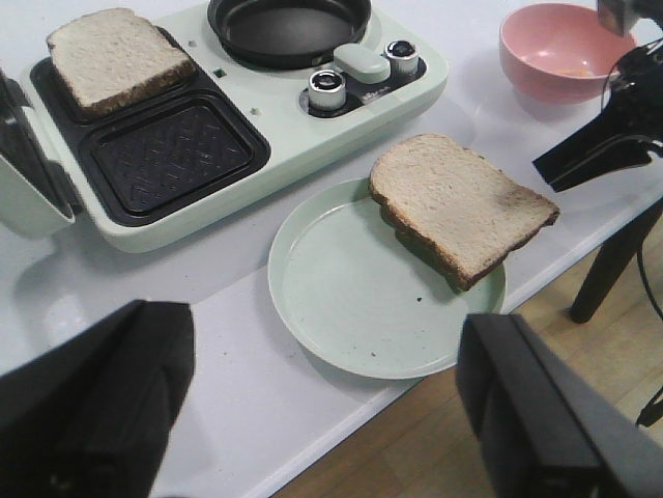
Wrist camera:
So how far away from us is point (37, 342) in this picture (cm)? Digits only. 38
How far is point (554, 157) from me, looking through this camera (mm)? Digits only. 377
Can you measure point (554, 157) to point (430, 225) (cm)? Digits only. 10
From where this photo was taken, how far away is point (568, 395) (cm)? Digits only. 8
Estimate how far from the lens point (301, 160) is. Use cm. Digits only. 43
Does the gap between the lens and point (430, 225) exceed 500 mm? no
